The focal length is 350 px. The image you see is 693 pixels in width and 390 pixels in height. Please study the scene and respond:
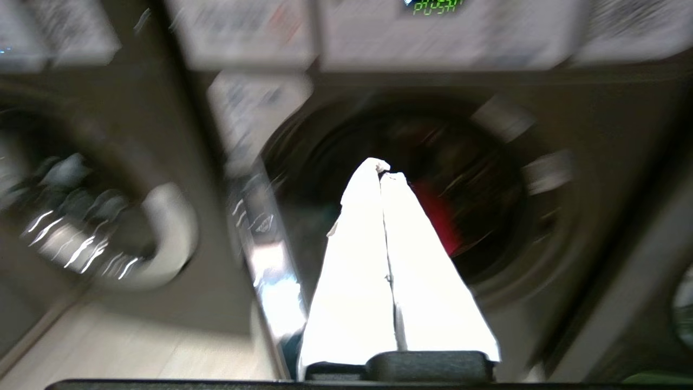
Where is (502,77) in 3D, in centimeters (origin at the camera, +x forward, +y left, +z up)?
(41.7, -18.5, 14.2)

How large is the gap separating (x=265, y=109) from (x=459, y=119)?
0.263m

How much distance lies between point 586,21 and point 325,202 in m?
0.418

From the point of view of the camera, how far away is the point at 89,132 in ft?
1.943

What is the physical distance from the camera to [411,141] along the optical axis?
0.511 metres

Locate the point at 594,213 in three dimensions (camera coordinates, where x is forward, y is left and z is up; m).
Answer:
(0.551, -0.390, -0.026)

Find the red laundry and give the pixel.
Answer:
(441, 222)

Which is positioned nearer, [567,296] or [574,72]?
[574,72]

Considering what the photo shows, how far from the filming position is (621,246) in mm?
583

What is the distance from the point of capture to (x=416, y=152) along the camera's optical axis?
0.523m

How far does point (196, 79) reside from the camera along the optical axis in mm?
479

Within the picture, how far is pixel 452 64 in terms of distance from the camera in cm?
41.0

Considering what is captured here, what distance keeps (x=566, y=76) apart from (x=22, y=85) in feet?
2.519

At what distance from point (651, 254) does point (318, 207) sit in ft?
1.770

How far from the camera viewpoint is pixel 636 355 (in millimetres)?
717

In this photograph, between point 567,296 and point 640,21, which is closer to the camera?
point 640,21

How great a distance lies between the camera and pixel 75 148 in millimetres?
616
